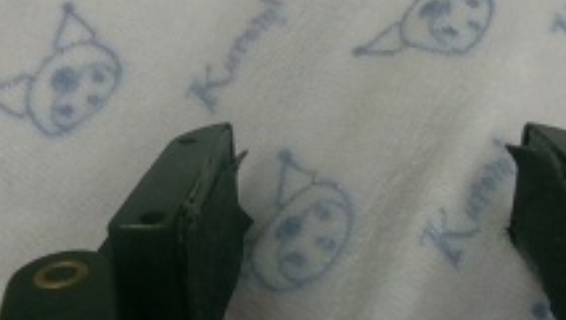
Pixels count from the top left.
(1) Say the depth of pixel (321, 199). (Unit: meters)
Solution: 0.114 m
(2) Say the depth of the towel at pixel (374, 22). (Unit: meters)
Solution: 0.136 m
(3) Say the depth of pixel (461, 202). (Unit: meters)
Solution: 0.108 m
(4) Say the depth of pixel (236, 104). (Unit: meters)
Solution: 0.128 m
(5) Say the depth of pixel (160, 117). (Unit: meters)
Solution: 0.128 m
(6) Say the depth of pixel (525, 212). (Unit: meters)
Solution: 0.098 m
